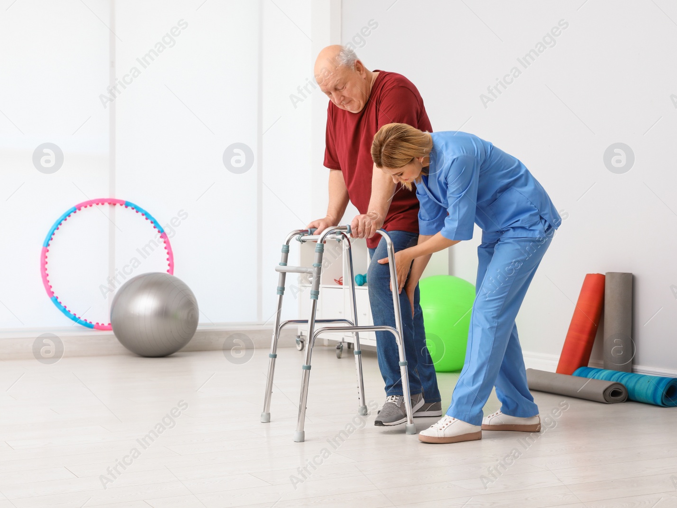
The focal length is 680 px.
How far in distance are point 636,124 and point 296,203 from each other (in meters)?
3.38

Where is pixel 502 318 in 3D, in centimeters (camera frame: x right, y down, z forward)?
(55, 22, 228)

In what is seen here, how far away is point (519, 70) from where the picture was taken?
4.16 metres

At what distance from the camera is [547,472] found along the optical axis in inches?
77.5

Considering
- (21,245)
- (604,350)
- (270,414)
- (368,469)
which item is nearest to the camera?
(368,469)

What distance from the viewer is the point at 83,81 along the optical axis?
5.52 m

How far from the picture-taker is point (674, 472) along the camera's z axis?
6.46 feet

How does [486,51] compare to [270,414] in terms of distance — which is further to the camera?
[486,51]

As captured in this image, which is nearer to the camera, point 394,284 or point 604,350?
point 394,284

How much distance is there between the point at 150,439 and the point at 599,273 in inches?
94.1

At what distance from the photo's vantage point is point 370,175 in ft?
8.81

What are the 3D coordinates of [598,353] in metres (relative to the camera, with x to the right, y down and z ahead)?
(1.38, 0.53, 3.60)

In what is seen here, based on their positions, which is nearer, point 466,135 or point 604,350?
point 466,135

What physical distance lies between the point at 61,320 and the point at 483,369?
4096mm

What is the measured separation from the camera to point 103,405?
10.1 ft

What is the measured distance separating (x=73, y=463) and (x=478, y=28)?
12.1 feet

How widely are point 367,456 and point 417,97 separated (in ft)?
4.53

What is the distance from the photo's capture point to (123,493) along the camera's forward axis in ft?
5.76

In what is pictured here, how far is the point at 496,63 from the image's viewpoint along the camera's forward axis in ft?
14.2

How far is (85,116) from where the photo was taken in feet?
18.2

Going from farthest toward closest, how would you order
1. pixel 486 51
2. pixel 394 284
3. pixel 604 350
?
pixel 486 51 → pixel 604 350 → pixel 394 284

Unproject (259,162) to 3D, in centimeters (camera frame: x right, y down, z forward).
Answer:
(-72, -83, 612)

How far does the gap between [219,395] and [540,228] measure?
1.83 metres
